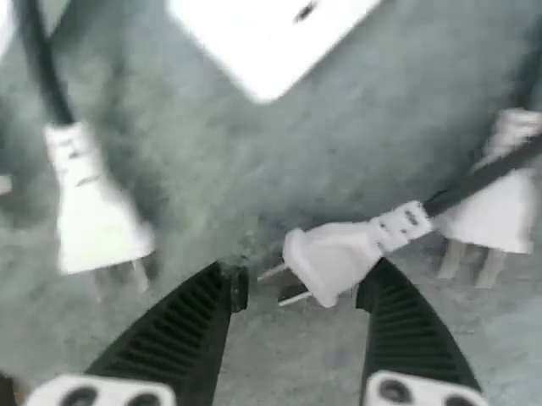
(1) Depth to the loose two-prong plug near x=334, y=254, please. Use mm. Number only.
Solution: 107
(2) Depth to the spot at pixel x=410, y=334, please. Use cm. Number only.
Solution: 9.2
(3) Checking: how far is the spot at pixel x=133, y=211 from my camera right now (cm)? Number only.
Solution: 10.7
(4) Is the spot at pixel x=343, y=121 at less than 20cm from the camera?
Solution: Yes
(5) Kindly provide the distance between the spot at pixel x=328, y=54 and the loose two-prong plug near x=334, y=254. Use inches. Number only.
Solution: 2.2
